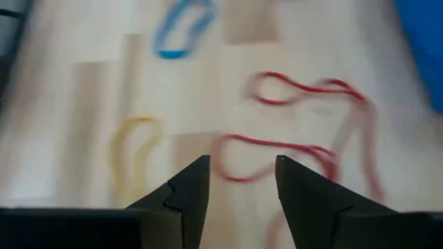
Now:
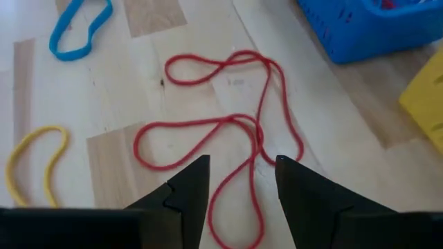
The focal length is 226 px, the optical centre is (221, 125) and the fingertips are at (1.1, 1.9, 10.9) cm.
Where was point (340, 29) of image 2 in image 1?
out of view
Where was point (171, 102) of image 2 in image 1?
[252, 117]
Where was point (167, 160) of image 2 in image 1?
[240, 173]
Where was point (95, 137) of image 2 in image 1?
[181, 135]
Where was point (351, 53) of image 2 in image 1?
out of view
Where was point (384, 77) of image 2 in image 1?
out of view
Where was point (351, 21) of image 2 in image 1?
out of view
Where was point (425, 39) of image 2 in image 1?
out of view
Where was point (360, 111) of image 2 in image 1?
out of view
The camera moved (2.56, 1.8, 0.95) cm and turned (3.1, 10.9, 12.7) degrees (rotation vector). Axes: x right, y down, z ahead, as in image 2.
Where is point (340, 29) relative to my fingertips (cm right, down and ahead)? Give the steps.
Same point in image 1: out of view, so can't triangulate
Depth ~ 14.5 cm
Right of the camera ~ 7.8 cm
Down from the camera ~ -6.2 cm
From the fingertips = (right, down, depth) - fingertips = (7.8, -6.2, 14.5) - (1.1, 1.9, 10.9) = (6.7, -8.1, 3.6) cm
Would closing now pinch that exact spot? no
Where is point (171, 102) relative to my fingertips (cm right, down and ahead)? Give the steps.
Same point in image 1: (252, 117)
Lens distortion: small
With the camera's turn undone = (252, 117) rotated by (-3.1, -10.9, -12.7) degrees = (208, 127)
Shift in x = 208 - 171 = 37 px
Pixels from centre = 208 - 221 = -13 px
Depth = (focal length * move right - pixels from centre * move ahead) / shift = (226 * 2.56 - (-13) * 0.95) / 37 = (578.56 - (-12.35)) / 37 = 590.91 / 37 = 16.0 cm
Right of the camera = (x - centre x) * depth / focal length = (171 - 221) * 16.0 / 226 = -3.5 cm
Down from the camera = (y - centre y) * depth / focal length = (102 - 125) * 16.0 / 226 = -1.6 cm
From the fingertips = (right, down, depth) - fingertips = (-3.5, -1.6, 16.0) - (1.1, 1.9, 10.9) = (-4.6, -3.5, 5.1) cm
Would closing now pinch that exact spot? no
